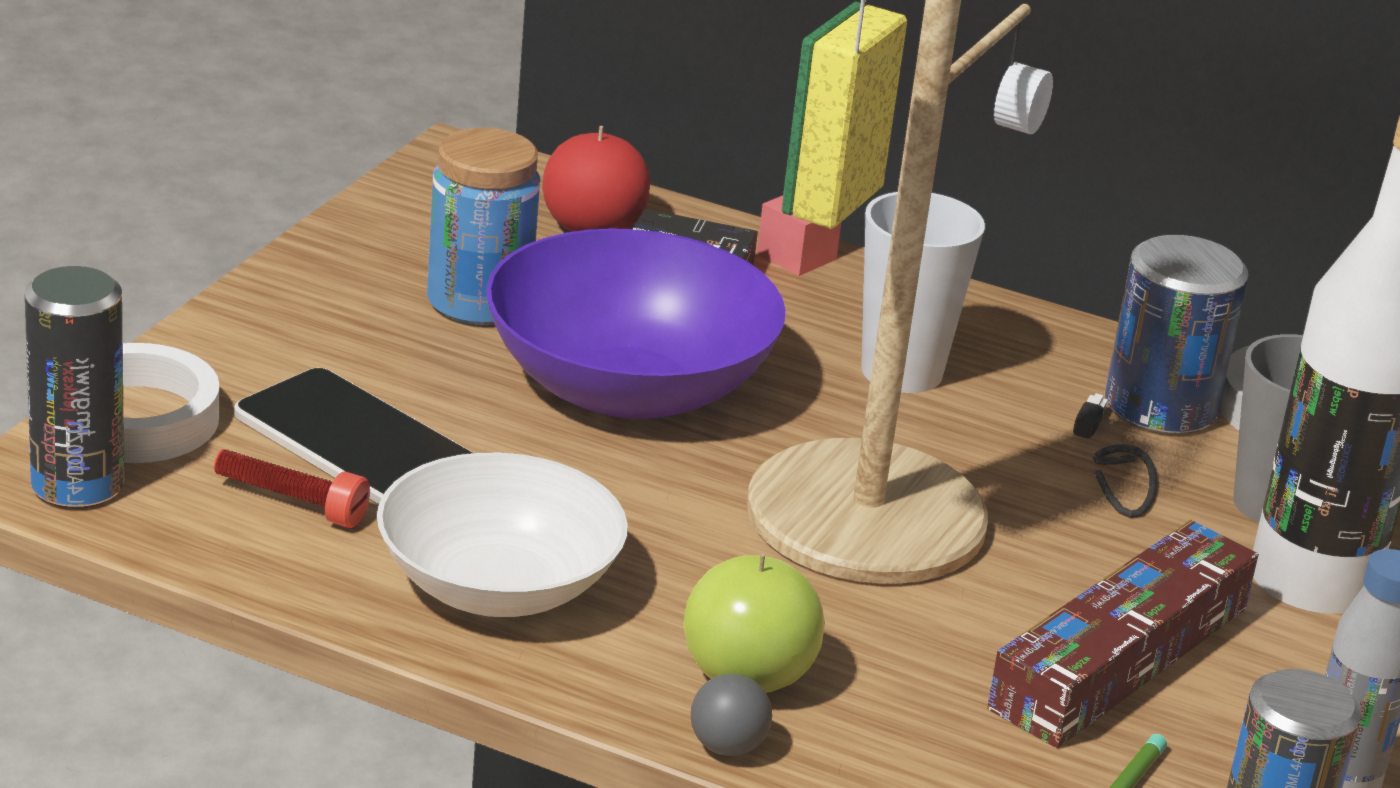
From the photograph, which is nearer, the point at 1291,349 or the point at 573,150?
the point at 1291,349

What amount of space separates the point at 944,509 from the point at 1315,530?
21.6 centimetres

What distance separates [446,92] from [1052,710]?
9.343 ft

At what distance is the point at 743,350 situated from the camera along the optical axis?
1.79m

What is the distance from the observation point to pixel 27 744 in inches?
110.52

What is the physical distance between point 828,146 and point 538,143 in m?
0.84

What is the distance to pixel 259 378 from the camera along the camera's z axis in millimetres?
1750

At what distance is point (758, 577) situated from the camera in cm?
149.0

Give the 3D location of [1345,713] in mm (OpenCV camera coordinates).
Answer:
(305, 151, 1325)

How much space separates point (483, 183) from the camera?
177.7cm

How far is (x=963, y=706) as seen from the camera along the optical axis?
152.6 centimetres

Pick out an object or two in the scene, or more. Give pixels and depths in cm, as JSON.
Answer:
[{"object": "cap", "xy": [1023, 98], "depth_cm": 164.4}, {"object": "can", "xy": [75, 386], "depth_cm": 156.2}]

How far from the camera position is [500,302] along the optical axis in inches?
69.68

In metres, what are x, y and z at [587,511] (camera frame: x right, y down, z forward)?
(-0.064, 0.067, 1.604)

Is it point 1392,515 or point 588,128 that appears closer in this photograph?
point 1392,515

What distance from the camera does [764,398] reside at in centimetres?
178.8

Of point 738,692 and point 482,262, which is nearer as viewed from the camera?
point 738,692

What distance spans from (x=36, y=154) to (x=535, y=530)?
2.48 m
